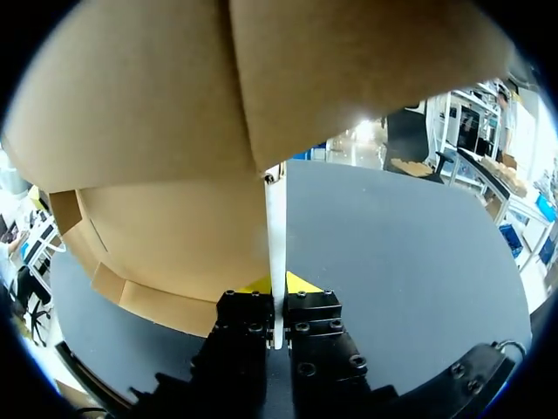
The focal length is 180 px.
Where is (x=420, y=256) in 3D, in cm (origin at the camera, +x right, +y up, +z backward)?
(20.3, -6.8, -20.5)

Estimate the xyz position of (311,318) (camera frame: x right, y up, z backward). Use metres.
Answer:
(0.014, -0.049, -0.072)

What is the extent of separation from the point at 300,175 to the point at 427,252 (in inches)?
12.86

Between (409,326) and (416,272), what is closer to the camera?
(409,326)

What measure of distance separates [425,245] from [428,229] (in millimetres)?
50

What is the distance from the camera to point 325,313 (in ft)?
0.234

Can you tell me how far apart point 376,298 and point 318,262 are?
88 mm

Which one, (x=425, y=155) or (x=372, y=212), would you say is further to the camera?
(x=425, y=155)

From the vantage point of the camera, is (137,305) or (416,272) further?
(416,272)

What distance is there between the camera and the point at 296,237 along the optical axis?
10.37 inches

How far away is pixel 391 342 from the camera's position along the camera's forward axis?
123mm

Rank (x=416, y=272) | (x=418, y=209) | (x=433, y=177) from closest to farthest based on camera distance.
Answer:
1. (x=416, y=272)
2. (x=418, y=209)
3. (x=433, y=177)

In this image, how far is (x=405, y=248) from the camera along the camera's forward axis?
0.727ft

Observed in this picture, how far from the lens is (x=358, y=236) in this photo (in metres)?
0.253

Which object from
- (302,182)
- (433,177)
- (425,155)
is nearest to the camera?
(302,182)

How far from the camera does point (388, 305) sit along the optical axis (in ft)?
0.523

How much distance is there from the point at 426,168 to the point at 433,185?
1.226 metres

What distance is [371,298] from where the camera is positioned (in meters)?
0.170

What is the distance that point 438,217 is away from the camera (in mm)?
265

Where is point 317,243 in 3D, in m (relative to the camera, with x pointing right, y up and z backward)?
(0.051, -0.048, -0.251)

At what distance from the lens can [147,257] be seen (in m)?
0.130

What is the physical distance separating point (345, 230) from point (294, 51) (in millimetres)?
259

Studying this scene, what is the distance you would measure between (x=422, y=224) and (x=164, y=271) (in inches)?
14.96
